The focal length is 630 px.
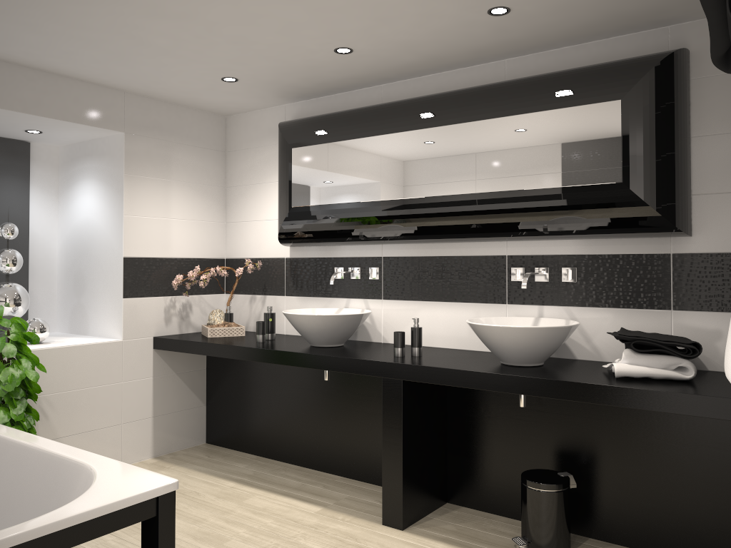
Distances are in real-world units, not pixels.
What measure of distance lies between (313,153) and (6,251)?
2080mm

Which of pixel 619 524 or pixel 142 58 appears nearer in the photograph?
pixel 619 524

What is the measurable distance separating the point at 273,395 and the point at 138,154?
1.91 meters

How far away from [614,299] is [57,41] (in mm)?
3211

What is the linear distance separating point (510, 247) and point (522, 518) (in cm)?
142

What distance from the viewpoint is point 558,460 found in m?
3.22

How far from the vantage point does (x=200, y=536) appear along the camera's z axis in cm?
314

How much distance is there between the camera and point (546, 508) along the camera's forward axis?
2.91 meters

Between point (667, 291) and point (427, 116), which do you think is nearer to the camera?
point (667, 291)

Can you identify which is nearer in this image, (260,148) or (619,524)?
(619,524)

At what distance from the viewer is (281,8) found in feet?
9.55

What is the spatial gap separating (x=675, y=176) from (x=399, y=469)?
1.95m

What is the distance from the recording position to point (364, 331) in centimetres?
418

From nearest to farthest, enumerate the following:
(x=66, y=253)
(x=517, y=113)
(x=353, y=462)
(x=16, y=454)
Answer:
(x=16, y=454) → (x=517, y=113) → (x=353, y=462) → (x=66, y=253)

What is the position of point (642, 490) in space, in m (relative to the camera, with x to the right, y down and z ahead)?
(1.30, 1.12, 2.98)

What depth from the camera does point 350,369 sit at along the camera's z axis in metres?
3.42

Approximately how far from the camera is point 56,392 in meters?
3.87

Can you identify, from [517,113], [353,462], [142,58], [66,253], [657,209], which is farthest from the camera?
[66,253]

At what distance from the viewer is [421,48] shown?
344 cm

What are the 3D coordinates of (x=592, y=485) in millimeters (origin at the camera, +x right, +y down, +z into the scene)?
(1117, 1146, 3119)

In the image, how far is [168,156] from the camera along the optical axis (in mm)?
4562

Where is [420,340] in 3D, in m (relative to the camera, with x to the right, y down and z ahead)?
(0.30, 0.48, 3.47)

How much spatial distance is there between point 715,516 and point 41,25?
154 inches
